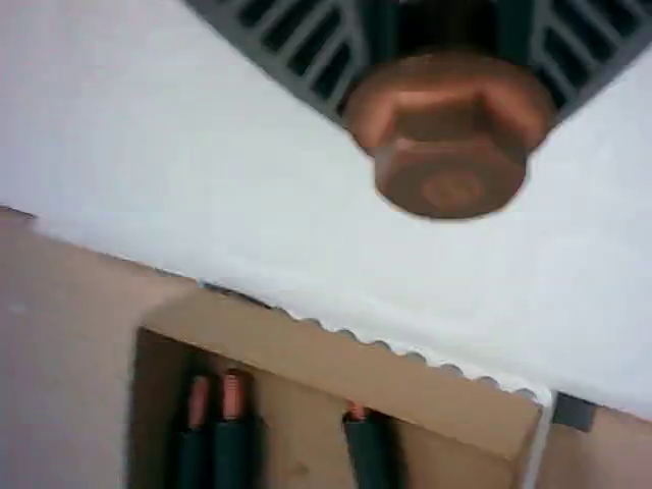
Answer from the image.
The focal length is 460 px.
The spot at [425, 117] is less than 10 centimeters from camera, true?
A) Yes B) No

A

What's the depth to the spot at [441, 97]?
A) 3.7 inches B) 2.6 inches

B

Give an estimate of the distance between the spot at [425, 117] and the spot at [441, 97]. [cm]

0.4 centimeters

